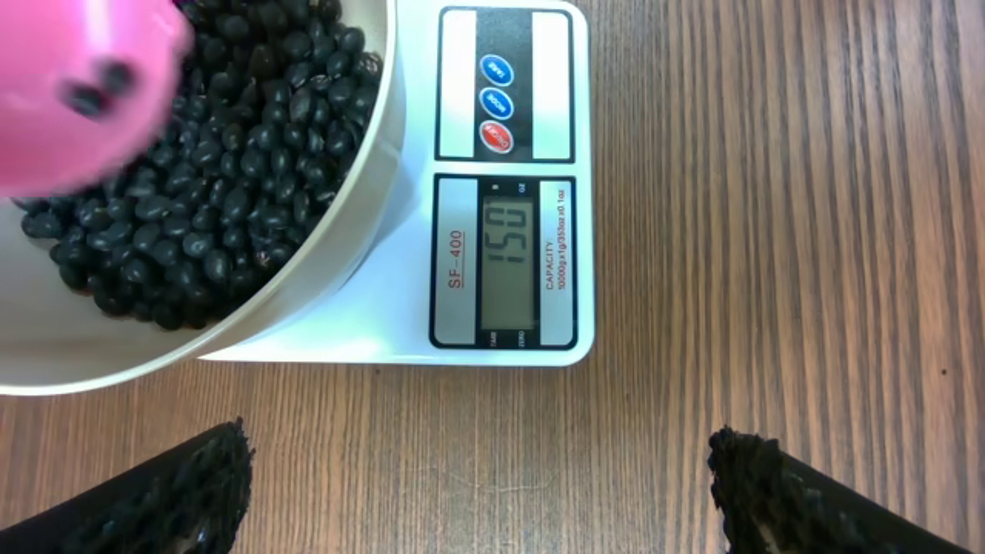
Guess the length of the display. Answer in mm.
Approximately 51 mm
